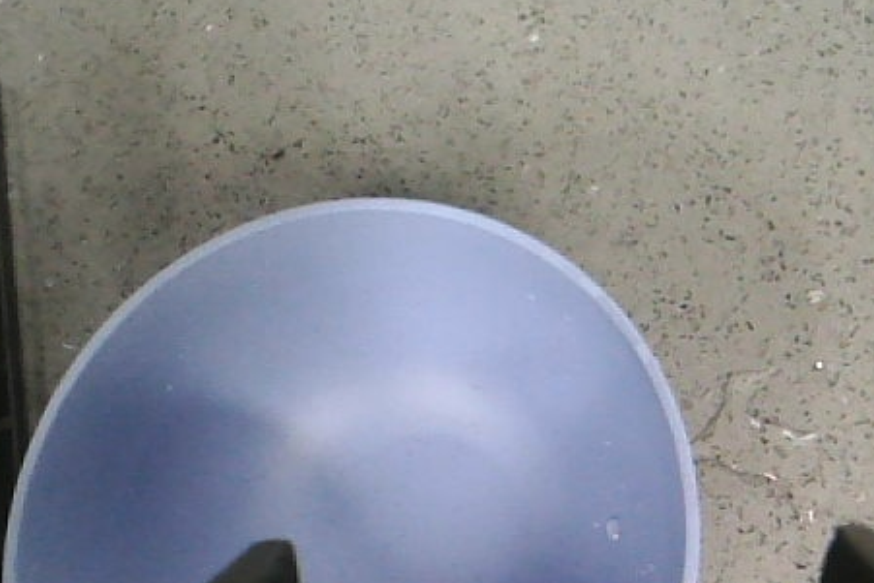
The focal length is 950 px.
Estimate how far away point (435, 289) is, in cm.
25.1
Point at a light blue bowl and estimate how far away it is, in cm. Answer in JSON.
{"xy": [386, 384], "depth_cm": 27.8}
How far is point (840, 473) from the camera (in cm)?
27.2
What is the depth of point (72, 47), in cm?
34.1
